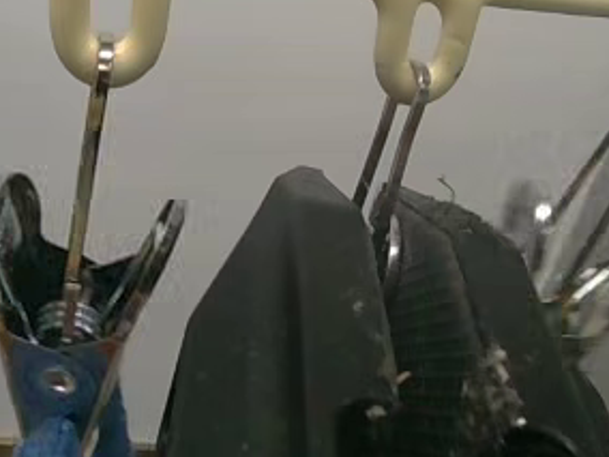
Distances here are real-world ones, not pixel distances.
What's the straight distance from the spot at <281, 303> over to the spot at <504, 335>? Just about 19 millimeters.
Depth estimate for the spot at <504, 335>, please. It's about 72 millimeters away.
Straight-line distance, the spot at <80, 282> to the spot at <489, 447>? Somewhere around 102 millimeters.
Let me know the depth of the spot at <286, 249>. Approximately 77 millimeters.
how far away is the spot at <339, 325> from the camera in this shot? Roughly 70 millimeters.
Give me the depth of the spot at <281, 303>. The spot at <281, 303> sits about 72 millimeters away.
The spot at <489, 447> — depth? Around 65 millimeters.
